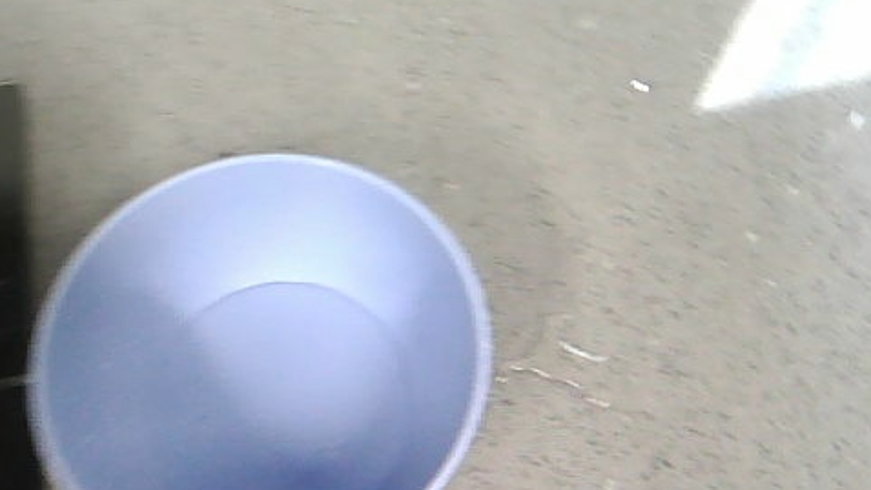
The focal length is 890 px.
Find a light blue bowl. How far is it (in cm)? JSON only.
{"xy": [263, 345], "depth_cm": 36.4}
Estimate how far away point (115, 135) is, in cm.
41.4
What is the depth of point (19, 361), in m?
0.37
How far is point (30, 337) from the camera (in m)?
0.37
